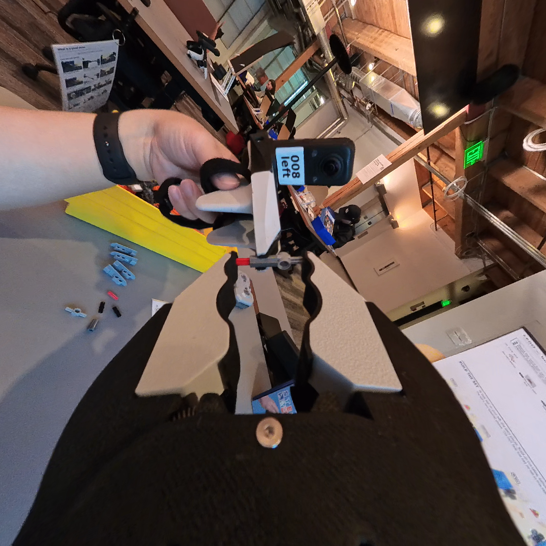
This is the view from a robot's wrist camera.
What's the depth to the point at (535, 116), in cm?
About 246.2 cm.
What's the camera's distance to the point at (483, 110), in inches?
About 112.4 in.
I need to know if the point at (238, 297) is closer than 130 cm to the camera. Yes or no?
Yes.
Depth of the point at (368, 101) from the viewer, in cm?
About 499.6 cm.
